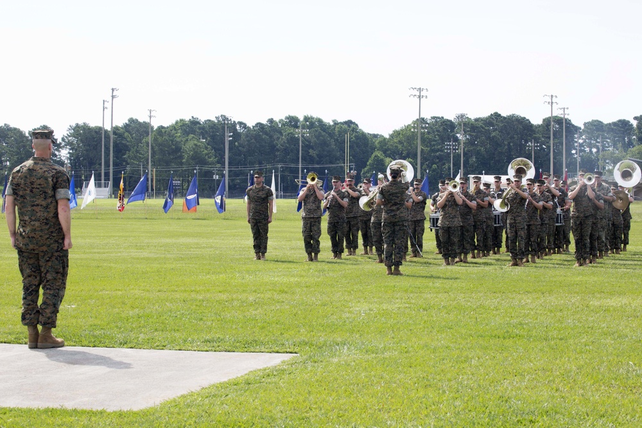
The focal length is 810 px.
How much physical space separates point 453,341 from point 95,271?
34.0ft

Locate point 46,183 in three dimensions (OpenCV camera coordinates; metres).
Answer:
(-2.86, -0.32, 8.47)

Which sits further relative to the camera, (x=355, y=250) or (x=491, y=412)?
(x=355, y=250)

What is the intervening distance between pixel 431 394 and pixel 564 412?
1.00m

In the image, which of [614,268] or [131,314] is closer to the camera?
[131,314]

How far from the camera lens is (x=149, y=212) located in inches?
2462

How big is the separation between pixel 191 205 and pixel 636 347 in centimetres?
4466

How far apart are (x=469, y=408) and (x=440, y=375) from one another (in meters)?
0.97

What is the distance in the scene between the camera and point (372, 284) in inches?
554

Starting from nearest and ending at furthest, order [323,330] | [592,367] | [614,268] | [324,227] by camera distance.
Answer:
[592,367] < [323,330] < [614,268] < [324,227]

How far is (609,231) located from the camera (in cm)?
2284

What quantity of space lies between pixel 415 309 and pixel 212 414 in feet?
18.1

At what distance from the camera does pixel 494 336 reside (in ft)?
28.8

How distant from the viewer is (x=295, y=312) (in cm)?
1065

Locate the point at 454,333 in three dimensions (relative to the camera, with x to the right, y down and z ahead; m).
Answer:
(1.47, 1.32, 8.91)

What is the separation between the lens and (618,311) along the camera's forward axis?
35.3ft

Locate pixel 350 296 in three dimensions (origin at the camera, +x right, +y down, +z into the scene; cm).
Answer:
(45, 126, 1234)

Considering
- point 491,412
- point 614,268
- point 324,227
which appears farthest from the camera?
point 324,227

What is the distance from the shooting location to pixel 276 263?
61.2ft

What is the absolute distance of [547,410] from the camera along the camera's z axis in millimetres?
5781

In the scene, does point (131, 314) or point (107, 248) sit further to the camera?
point (107, 248)

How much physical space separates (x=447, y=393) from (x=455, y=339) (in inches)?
90.9

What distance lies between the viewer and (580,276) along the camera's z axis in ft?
51.8
